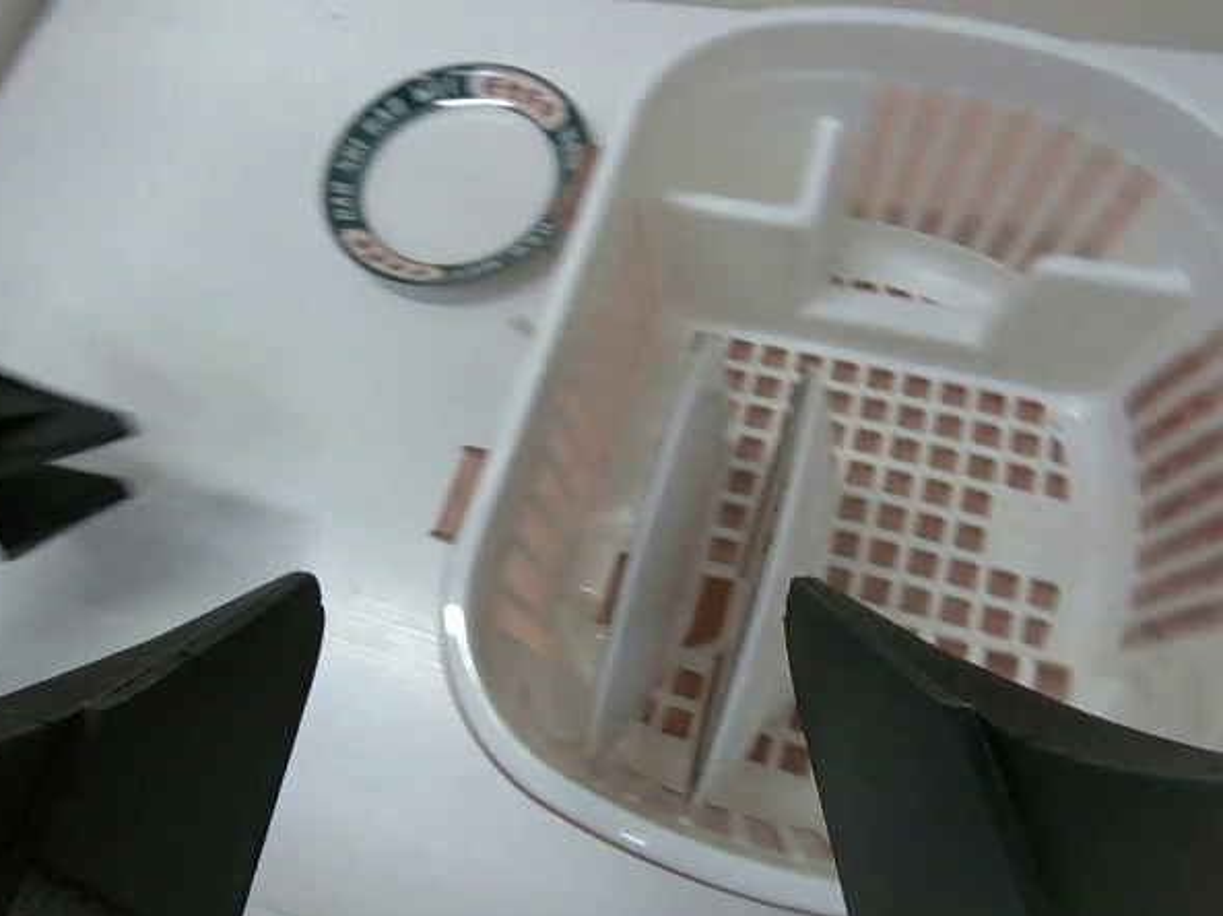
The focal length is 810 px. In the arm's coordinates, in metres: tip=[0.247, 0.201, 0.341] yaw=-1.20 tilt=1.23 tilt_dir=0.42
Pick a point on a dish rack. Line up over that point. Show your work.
Dish rack: pixel (584, 434)
Where the gripper would land: (636, 693)
Gap right in the image ~ -0.031 m
Gap up in the image ~ 0.141 m
Image right, in the arm's axes = (cos(yaw), sin(yaw)) = (cos(-1.20), sin(-1.20)) = (0.362, -0.932)
Image up, in the arm's axes = (-sin(yaw), cos(yaw)) = (0.932, 0.362)
Move = gap right * image right + gap up * image up = -0.031 * (0.362, -0.932) + 0.141 * (0.932, 0.362) = (0.120, 0.080) m
Goal = tip + move = (0.247, 0.201) + (0.120, 0.080) = (0.367, 0.281) m
Length of the move = sqrt(0.120**2 + 0.080**2) = 0.144 m
Lined up before the move (within 0.02 m)? 0.144 >= 0.02, so no
